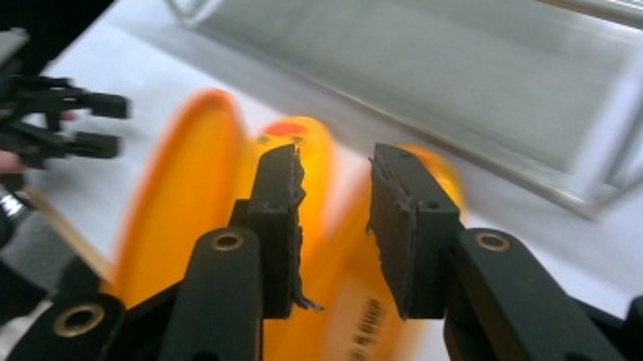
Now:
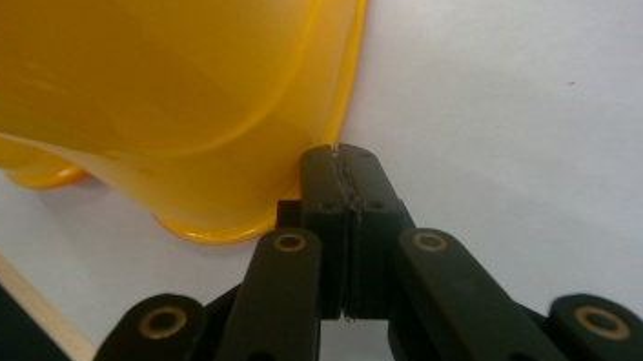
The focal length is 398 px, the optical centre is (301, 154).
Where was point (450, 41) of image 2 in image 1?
hidden
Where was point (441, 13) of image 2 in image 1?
hidden
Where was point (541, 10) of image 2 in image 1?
hidden
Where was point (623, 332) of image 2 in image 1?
on the gripper
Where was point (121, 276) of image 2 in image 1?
out of view
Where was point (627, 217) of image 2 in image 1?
out of view
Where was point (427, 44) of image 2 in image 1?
hidden
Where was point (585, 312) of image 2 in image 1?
on the gripper
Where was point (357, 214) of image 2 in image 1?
on the gripper
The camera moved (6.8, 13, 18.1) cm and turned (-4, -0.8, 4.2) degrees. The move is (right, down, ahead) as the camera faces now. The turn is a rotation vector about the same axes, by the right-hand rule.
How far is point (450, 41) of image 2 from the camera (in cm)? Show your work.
Same point in image 1: hidden, so can't triangulate
Depth by eye: about 13.2 cm
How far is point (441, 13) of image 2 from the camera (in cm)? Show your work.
Same point in image 1: hidden, so can't triangulate
Depth by eye: about 13.6 cm
